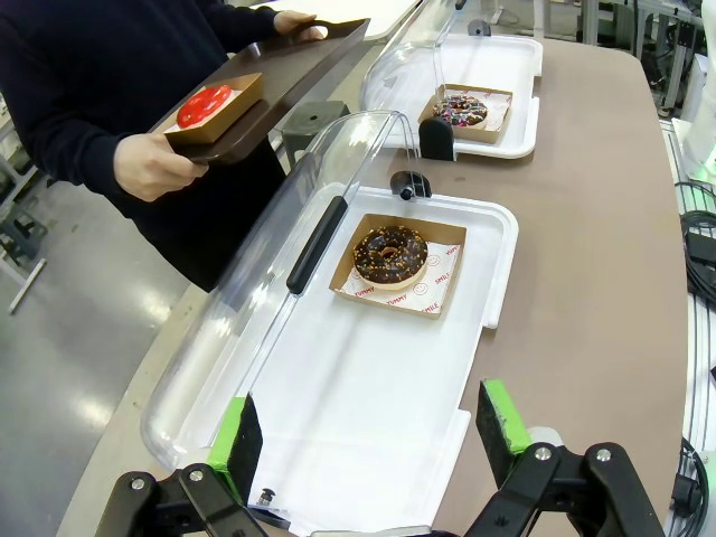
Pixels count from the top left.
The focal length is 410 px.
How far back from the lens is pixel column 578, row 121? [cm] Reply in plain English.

The distance between the lens and pixel column 578, row 121 is 61.7 cm.

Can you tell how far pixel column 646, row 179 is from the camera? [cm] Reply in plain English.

Pixel column 646, row 179 has a depth from the camera of 51.5 cm.

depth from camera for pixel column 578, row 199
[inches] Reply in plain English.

From where the picture was taken, pixel column 578, row 199 is about 20.5 in away.

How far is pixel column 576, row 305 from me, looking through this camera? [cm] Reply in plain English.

Relative to the camera, pixel column 576, row 305 sits at a depth of 43.7 cm.

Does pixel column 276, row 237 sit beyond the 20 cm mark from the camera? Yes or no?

Yes.

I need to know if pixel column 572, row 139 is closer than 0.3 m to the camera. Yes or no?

No.

